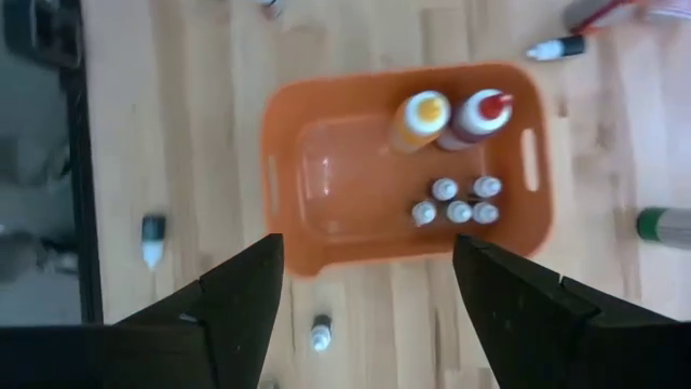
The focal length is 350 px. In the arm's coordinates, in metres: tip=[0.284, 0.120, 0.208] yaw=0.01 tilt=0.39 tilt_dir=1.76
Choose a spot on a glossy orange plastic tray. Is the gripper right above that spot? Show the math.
Glossy orange plastic tray: at (323, 185)
Where the gripper would land: (372, 217)
Gap right in the picture ≈ -0.045 m
Gap up in the picture ≈ 0.029 m
Picture right, in the arm's axes = (cos(yaw), sin(yaw)) = (cos(0.01), sin(0.01)) = (1.000, 0.010)
Picture up, in the arm's axes = (-sin(yaw), cos(yaw)) = (-0.010, 1.000)
Move = gap right × picture right + gap up × picture up = -0.045 × (1.000, 0.010) + 0.029 × (-0.010, 1.000) = (-0.045, 0.029) m
Goal = tip + move = (0.284, 0.120) + (-0.045, 0.029) = (0.239, 0.149) m
Distance to move = √((-0.045)² + 0.029²) = 0.054 m
Lined up (within 0.02 m)? 0.054 ≥ 0.02, so no
